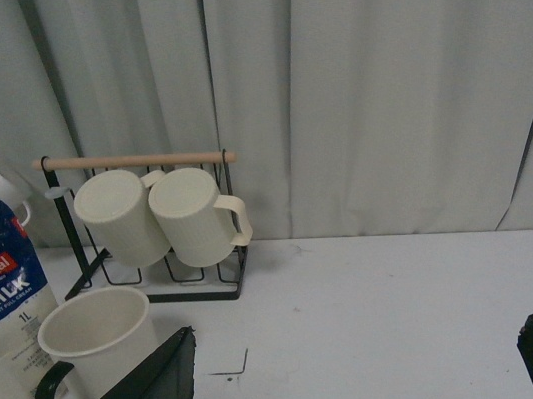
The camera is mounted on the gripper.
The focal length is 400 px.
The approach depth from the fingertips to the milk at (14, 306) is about 180 millimeters.
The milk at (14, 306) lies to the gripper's left.
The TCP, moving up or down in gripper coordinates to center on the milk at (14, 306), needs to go 143 millimeters down.
